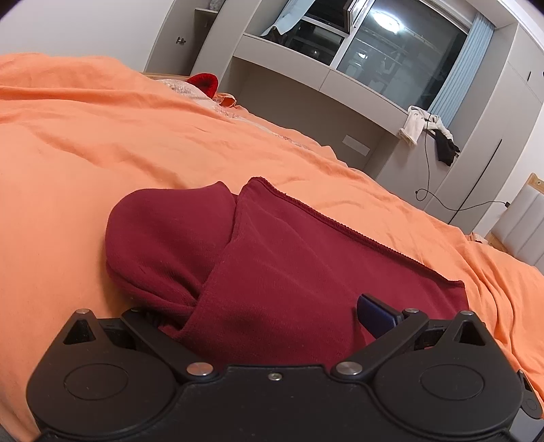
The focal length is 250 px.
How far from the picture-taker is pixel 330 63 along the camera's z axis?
6.396 ft

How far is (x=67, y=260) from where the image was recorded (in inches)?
4.02

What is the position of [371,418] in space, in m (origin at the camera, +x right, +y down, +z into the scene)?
(0.022, 0.042, 0.044)

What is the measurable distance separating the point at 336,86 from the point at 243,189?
1.62 m

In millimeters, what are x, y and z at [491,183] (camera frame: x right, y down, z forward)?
(1717, -418, 1450)

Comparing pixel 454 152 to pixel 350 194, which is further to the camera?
pixel 454 152

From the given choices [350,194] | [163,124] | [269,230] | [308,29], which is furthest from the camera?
[308,29]

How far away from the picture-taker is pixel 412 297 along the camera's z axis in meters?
0.26

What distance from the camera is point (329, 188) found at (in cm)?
45.4

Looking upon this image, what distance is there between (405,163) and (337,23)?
151.5cm

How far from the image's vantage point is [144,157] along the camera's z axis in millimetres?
235

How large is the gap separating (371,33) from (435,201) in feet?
5.78

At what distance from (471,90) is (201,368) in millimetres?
2582

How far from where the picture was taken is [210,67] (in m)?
1.54

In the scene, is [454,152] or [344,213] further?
[454,152]

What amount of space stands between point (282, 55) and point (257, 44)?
0.701ft

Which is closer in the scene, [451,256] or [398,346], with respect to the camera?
[398,346]

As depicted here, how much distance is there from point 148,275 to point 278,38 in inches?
81.78

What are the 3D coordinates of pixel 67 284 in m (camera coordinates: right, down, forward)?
(-0.106, 0.025, 0.094)

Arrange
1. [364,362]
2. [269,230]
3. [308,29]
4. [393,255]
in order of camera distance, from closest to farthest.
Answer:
[364,362]
[269,230]
[393,255]
[308,29]

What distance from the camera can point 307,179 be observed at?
1.529 ft

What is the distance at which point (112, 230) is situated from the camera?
0.11 meters

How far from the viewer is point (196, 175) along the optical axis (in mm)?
266
